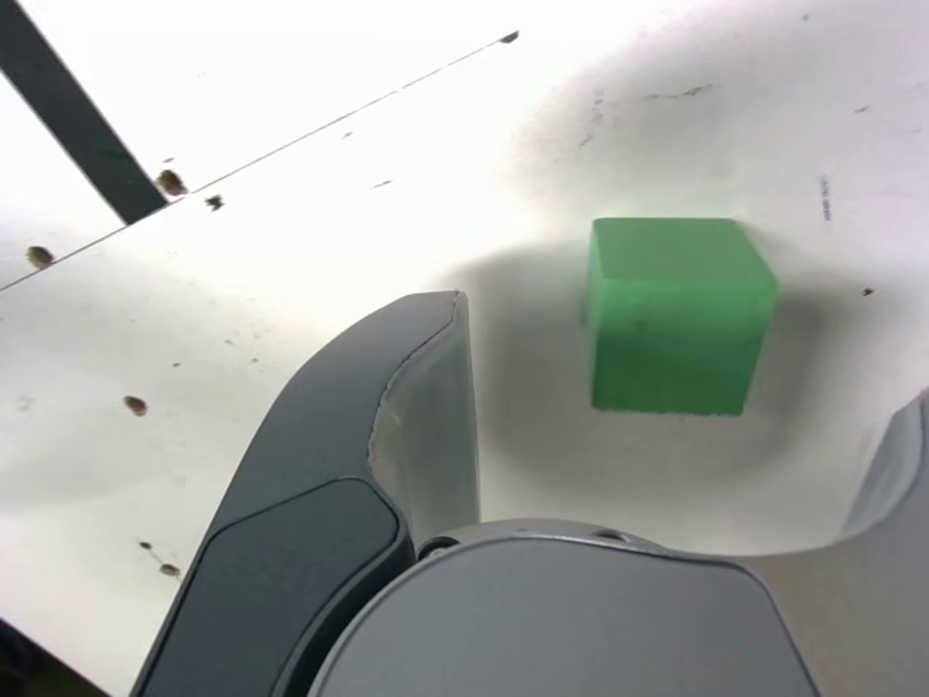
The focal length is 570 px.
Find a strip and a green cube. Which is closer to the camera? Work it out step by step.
Strip: pixel (74, 111), depth ≈ 16.7 cm
Green cube: pixel (675, 312), depth ≈ 13.3 cm
Comparison: 13.3 < 16.7
Closer to the camera: green cube
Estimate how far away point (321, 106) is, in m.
0.157
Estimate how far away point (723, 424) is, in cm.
19.9
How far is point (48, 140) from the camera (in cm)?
17.3
